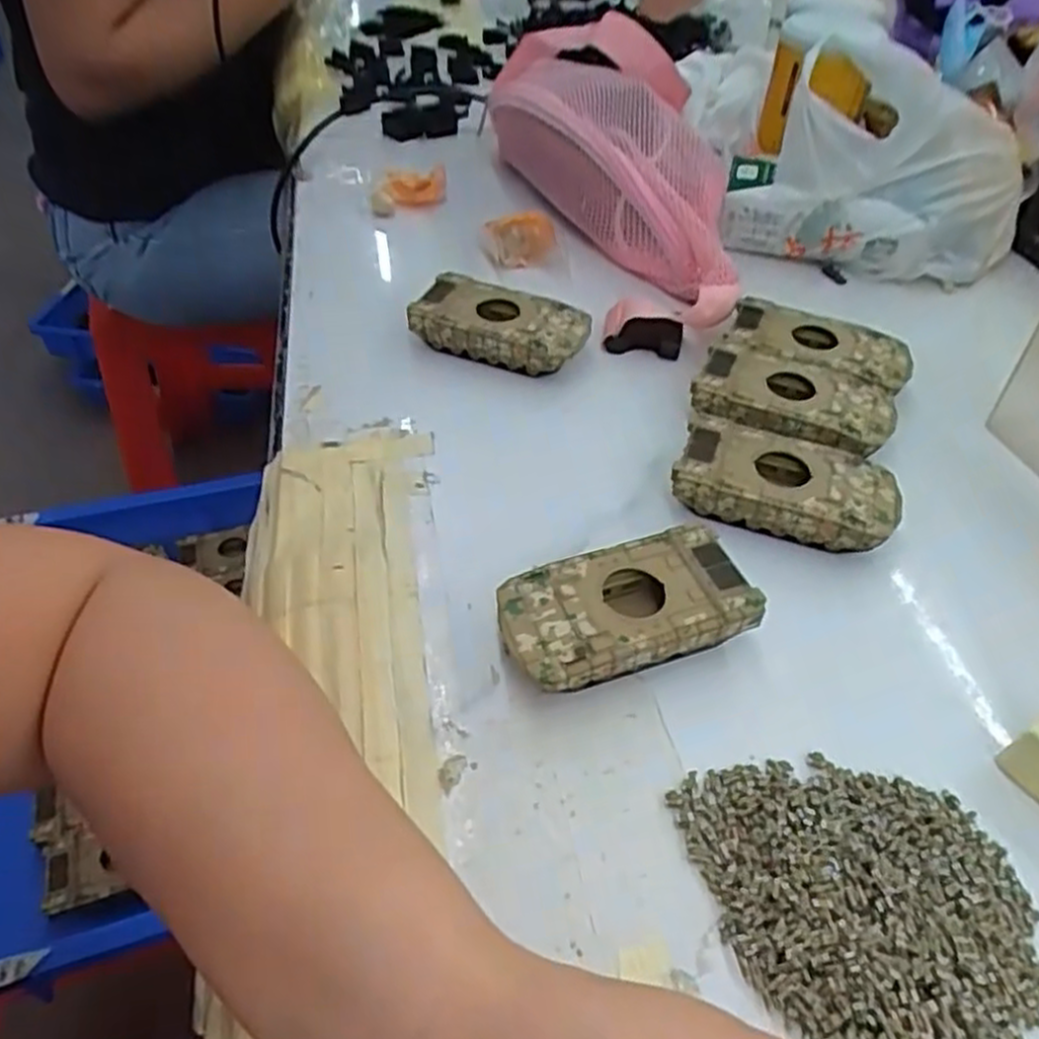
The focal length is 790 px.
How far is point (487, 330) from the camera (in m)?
0.44
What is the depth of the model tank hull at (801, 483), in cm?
36.8
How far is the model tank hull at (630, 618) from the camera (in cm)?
31.5
